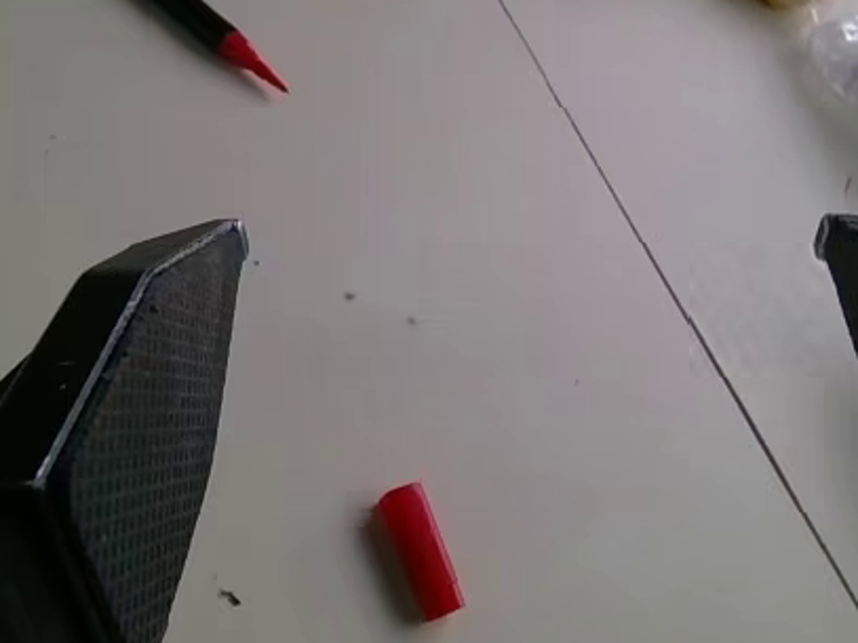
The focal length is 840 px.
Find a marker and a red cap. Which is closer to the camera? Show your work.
Marker: at (220, 39), depth: about 28.6 cm
Red cap: at (403, 509), depth: about 20.3 cm
Comparison: 20.3 < 28.6
Closer: red cap
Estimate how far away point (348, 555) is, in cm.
19.6
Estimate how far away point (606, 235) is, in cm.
30.4
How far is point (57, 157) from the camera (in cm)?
24.7
